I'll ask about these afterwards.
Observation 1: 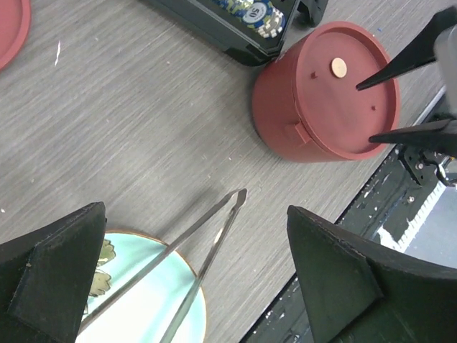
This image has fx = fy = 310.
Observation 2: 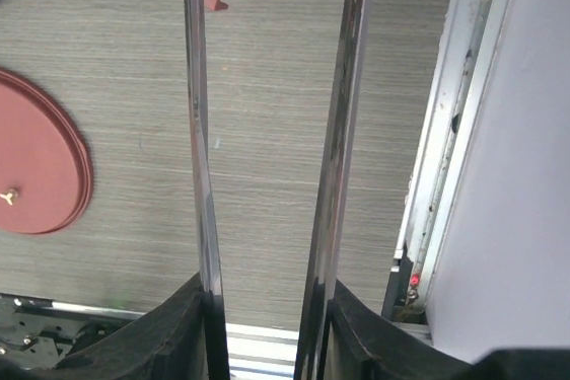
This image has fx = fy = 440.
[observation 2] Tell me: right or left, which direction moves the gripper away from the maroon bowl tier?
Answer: Right
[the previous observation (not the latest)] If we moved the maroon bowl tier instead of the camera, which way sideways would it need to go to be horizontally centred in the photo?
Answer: Left
